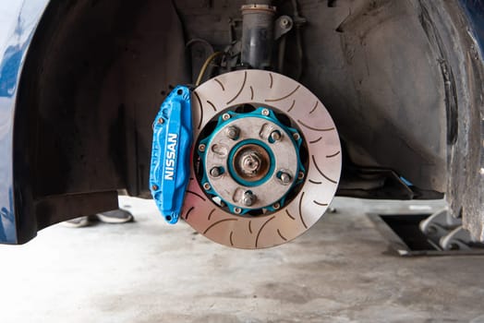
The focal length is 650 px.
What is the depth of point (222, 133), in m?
1.16
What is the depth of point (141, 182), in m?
1.50
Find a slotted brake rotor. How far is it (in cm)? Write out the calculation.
Location: (259, 161)
Endpoints: (251, 247), (268, 72)
Size in pixels = sqrt((268 - 251)^2 + (247 - 72)^2) = 176 px
Physical size: about 31.9 cm
Depth = focal length * physical size / size in pixels = 650 * 31.9 / 176 = 117.8 cm
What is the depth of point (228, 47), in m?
1.42
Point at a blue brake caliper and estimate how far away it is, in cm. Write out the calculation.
Location: (172, 152)
Endpoints: (166, 221), (179, 86)
Size in pixels = sqrt((179 - 166)^2 + (221 - 86)^2) = 136 px
Physical size: about 23.9 cm
Depth = focal length * physical size / size in pixels = 650 * 23.9 / 136 = 114.2 cm
